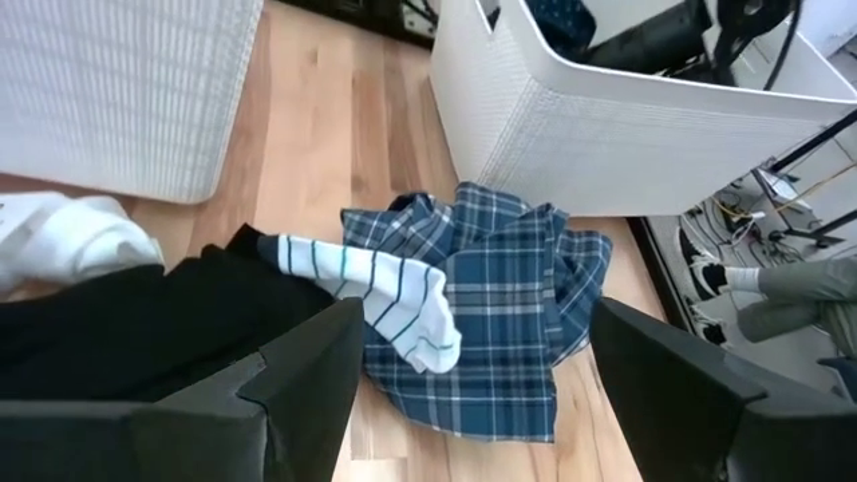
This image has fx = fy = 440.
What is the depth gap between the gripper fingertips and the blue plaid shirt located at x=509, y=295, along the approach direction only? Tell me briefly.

Approximately 19.5 cm.

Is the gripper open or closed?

Open

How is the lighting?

Bright and fairly even

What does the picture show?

A gripper's two dark fingers reach over a striped white sock, a blue plaid garment and other clothes on a wooden surface, with white bins nearby.

